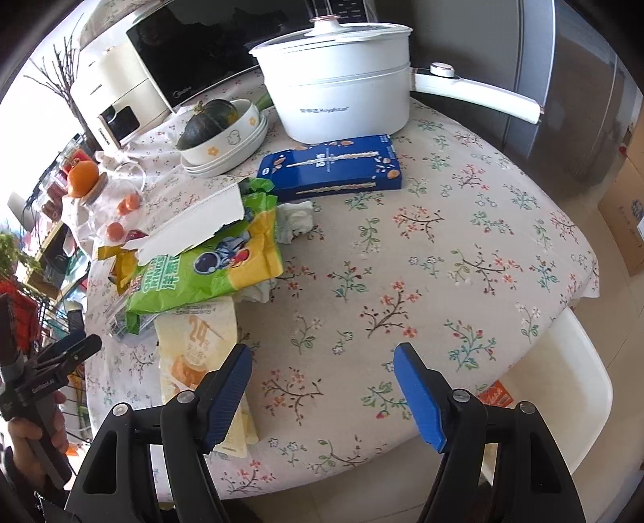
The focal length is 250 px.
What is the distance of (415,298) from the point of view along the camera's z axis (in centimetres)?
21.3

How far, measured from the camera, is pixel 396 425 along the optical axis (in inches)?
6.67

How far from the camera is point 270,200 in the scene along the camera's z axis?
22.8 centimetres

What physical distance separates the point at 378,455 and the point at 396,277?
0.534ft

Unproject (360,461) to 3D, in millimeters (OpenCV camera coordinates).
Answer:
(31, 150, 168)

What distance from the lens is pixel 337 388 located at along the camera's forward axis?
19.4 cm

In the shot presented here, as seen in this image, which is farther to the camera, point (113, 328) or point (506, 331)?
point (113, 328)

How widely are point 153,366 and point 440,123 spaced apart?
0.564 meters

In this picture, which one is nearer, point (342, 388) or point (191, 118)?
point (342, 388)

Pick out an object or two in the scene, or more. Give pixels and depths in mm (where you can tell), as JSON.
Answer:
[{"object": "white bin", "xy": [564, 386]}, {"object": "orange-red packet", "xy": [497, 396], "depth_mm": 380}, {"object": "blue box", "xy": [334, 169], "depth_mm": 275}, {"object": "crumpled tissue", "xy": [296, 221], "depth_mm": 254}]

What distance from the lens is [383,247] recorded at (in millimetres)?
244

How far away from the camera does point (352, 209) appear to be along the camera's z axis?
274 mm

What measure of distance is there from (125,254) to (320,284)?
0.940 ft

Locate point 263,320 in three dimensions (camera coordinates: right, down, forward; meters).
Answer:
(-0.059, 0.037, 0.238)

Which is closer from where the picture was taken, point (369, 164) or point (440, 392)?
point (440, 392)

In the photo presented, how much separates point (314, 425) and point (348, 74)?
367 mm

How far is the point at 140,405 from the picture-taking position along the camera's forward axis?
0.219 m

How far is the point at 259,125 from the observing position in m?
0.339
